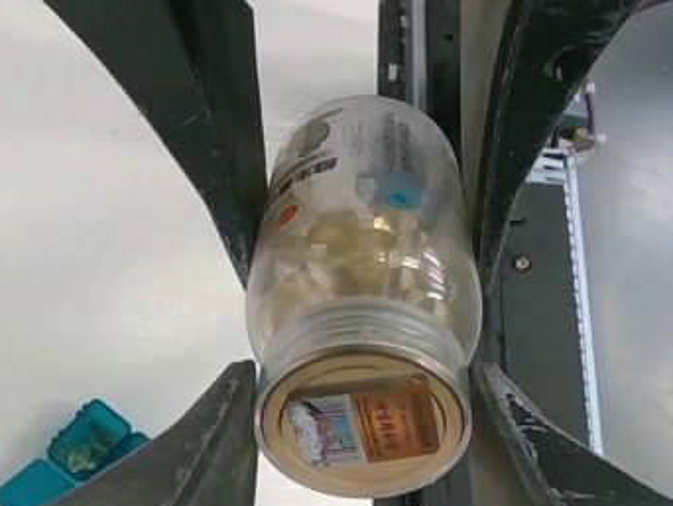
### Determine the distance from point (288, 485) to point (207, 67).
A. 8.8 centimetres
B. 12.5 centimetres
A

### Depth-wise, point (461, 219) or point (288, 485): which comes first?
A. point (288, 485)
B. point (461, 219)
A

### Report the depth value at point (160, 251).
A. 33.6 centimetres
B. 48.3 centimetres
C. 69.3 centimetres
B

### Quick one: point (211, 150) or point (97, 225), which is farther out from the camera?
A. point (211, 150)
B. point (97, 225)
B

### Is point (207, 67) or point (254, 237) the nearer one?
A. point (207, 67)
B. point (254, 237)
A

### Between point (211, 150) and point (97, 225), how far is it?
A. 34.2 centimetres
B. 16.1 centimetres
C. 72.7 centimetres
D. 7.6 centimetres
A

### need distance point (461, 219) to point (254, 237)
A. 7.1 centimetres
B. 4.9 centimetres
B

